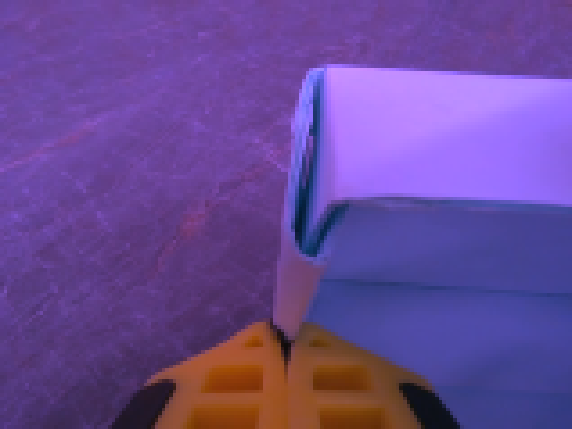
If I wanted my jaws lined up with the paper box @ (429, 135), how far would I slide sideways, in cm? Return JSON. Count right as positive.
{"right_cm": 2.7}
